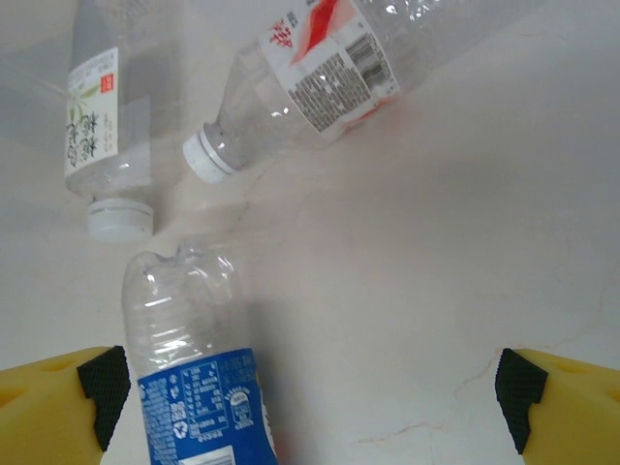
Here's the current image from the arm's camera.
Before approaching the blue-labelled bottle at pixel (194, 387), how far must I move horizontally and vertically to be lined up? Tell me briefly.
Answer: Slide 5.5 cm to the left and 7.1 cm down.
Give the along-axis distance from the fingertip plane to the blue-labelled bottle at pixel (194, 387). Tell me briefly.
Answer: Looks like 5.5 cm.
